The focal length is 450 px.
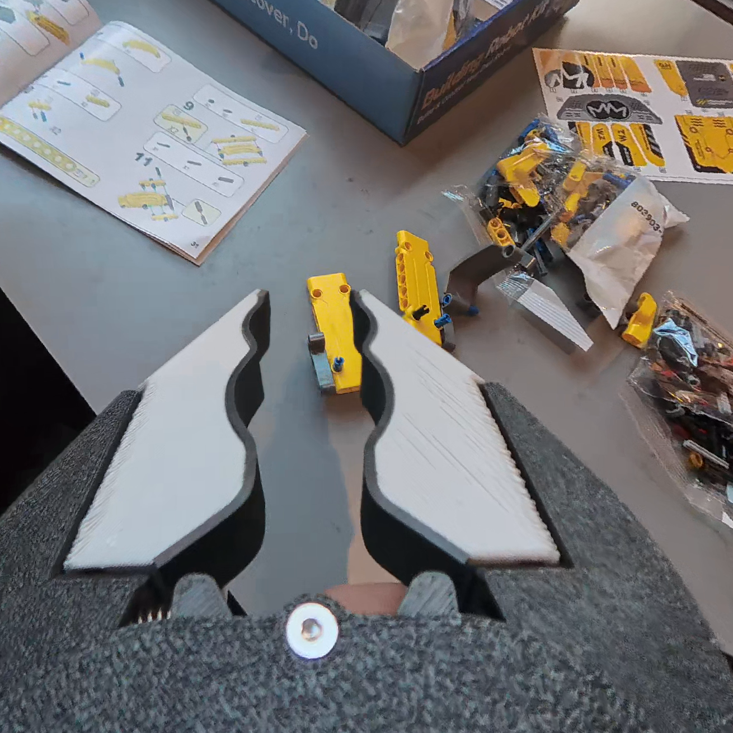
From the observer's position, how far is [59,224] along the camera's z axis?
0.826 ft

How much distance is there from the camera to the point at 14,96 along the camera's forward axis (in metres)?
0.272

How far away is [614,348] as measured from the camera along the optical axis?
0.938ft

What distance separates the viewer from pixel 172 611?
2.42 inches

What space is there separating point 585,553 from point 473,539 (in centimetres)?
1.6

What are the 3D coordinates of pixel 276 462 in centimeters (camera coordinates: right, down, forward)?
(-4.8, 4.9, 23.1)

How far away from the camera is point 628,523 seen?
7.5cm

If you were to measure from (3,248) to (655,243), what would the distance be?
1.278ft

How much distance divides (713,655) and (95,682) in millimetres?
70

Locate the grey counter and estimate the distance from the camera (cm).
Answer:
[104,271], 24.8 cm

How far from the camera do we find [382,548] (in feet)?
0.255

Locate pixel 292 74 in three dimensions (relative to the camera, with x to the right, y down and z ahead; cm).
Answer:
(-5.7, -21.8, 31.9)

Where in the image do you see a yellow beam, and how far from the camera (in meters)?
(417, 286), 0.258 meters

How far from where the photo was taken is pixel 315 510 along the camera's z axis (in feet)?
0.746

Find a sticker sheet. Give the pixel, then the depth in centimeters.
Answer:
(674, 120), 36.0 centimeters

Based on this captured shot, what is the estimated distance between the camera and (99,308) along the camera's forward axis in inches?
9.46
